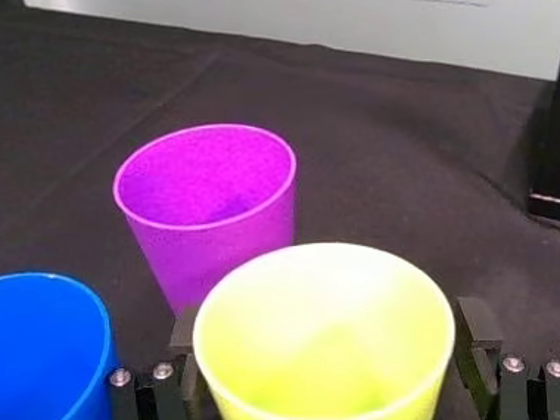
Query: Is the point at 90,344 in excess of 9.2 centimetres from the lens? Write 1 for yes and 0 for no.
Result: 1
Query: Figure out whether the point at 500,195 or the point at 407,332 is nearer the camera.
Result: the point at 407,332
Query: How far does the point at 142,12 sit from the point at 500,195? [centimeters]
Result: 76.7 centimetres
Query: Can you tell if the point at 89,267 is closer to the camera than the point at 162,392? Write 1 for yes and 0 for no.
Result: 0
Query: camera distance: the point at 142,12 less than the point at 532,124? Write 1 for yes and 0 for no.
Result: 0
